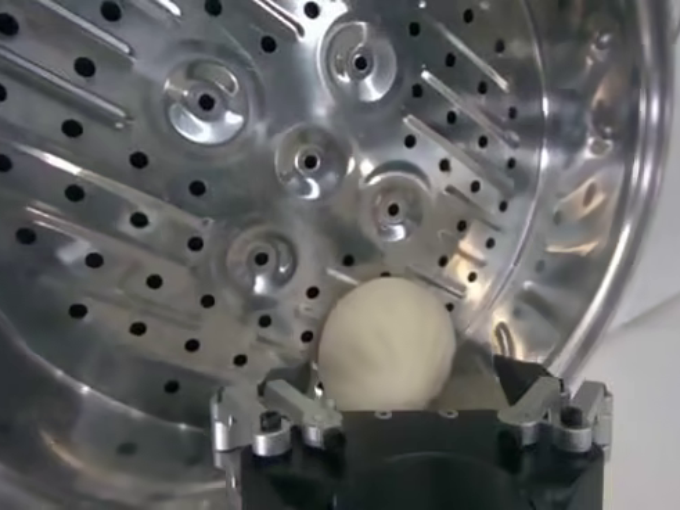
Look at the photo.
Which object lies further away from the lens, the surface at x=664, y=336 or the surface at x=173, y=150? The surface at x=664, y=336.
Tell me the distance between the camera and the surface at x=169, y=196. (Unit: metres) 0.200 m.
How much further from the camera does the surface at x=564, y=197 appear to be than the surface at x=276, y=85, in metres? 0.040 m.
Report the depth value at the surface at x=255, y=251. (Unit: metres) 0.219 m.
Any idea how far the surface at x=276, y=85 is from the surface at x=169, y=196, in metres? 0.065 m.
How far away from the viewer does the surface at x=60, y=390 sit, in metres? 0.208 m.
